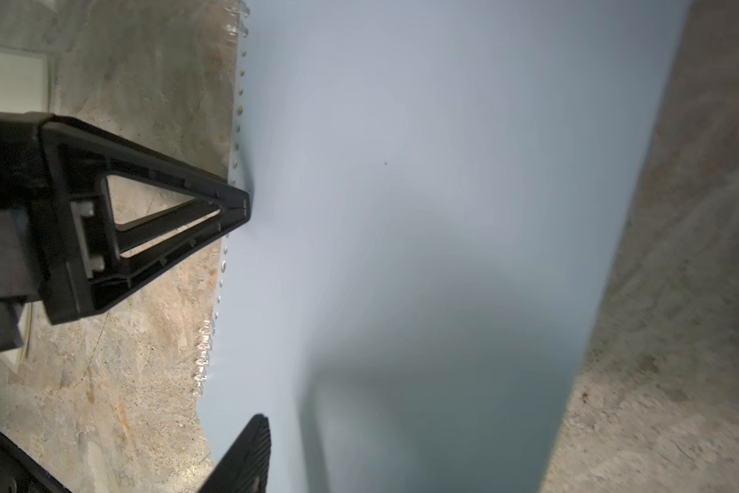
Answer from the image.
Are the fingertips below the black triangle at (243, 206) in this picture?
yes
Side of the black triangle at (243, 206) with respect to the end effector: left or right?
left
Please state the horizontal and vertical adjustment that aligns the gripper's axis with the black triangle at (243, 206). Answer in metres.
left 0.053 metres and up 0.036 metres
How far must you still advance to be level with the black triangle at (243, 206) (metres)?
0.103 metres
